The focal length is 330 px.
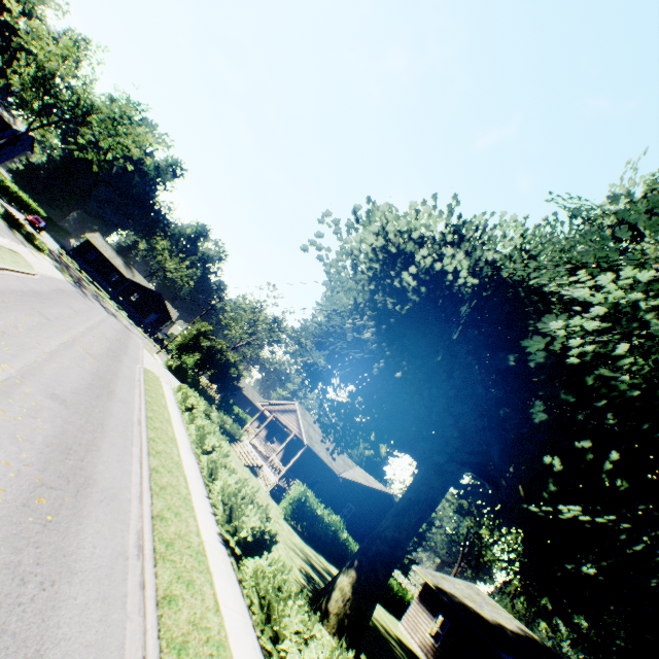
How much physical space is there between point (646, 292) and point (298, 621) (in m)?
11.4

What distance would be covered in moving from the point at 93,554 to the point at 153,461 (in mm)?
5806

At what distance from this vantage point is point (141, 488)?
9.30 metres

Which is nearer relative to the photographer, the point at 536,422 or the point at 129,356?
the point at 536,422

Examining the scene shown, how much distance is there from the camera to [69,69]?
44.0 metres

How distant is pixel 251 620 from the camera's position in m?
8.03

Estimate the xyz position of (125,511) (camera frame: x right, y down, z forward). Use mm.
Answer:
(-4795, 4264, 7730)

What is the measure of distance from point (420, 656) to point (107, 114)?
65229 mm

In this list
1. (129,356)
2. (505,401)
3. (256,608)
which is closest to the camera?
(256,608)

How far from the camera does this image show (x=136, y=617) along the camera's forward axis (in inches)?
216

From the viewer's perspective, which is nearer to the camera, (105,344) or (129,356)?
(105,344)

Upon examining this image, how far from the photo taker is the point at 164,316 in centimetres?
6788

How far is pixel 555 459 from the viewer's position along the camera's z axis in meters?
8.52

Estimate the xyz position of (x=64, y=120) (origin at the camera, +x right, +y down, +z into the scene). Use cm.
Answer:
(-3666, -2883, 4556)

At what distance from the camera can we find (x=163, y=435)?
582 inches

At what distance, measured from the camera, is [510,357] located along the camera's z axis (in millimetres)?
10031

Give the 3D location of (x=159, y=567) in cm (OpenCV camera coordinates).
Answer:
(-352, 492, 680)

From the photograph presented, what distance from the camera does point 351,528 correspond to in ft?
94.1

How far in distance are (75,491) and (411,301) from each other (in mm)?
9440

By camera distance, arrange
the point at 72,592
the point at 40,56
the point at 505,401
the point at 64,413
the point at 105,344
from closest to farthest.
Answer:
the point at 72,592 < the point at 64,413 < the point at 505,401 < the point at 105,344 < the point at 40,56

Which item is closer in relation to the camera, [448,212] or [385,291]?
[385,291]

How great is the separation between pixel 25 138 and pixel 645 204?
89963 millimetres

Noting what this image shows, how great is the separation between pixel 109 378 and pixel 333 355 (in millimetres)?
11293
